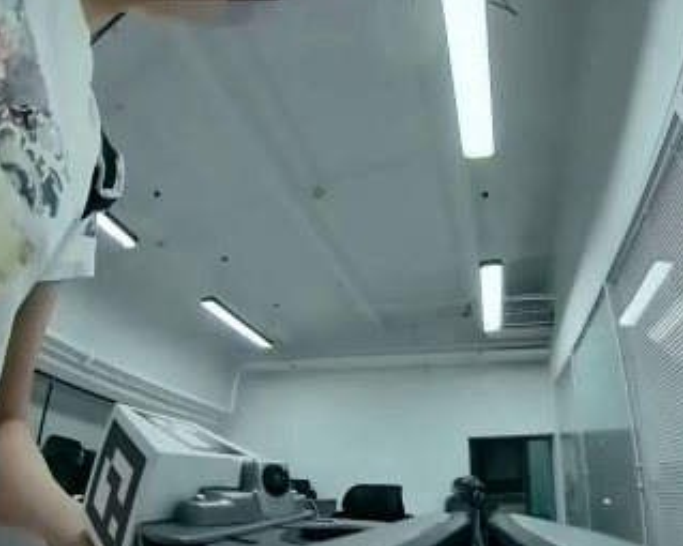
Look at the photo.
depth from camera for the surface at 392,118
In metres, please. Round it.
about 2.6 m
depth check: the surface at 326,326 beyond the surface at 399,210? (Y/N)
Y
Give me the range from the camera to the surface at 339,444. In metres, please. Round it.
about 4.3 m
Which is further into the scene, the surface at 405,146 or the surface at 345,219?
the surface at 345,219
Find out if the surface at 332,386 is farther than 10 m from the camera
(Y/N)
N
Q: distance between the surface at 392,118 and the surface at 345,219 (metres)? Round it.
about 1.2 m
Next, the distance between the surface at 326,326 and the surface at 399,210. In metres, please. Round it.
about 2.5 m
